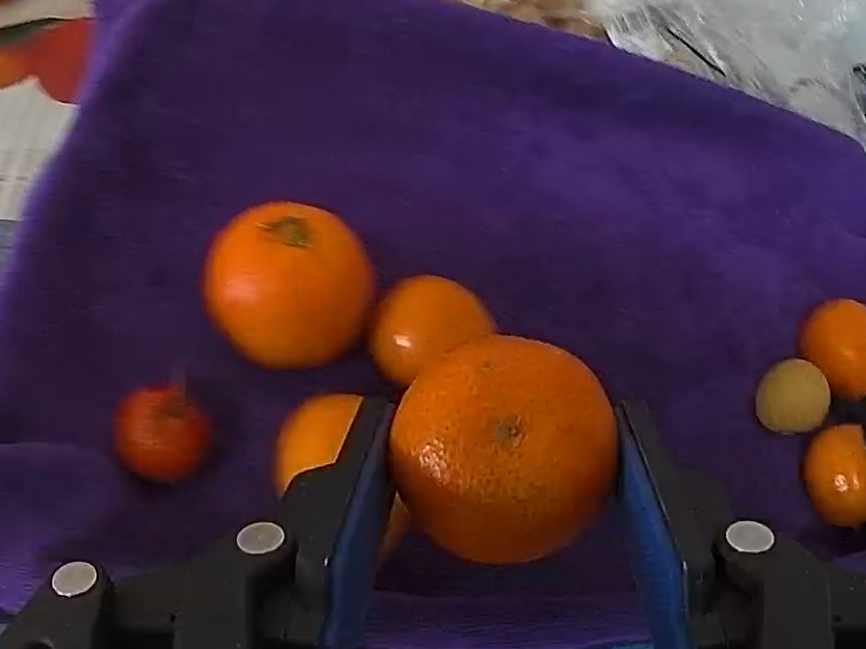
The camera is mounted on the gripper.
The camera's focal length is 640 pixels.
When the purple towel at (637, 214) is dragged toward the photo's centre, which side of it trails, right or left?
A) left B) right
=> B) right
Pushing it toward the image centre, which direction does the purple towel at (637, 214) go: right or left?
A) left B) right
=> A) left
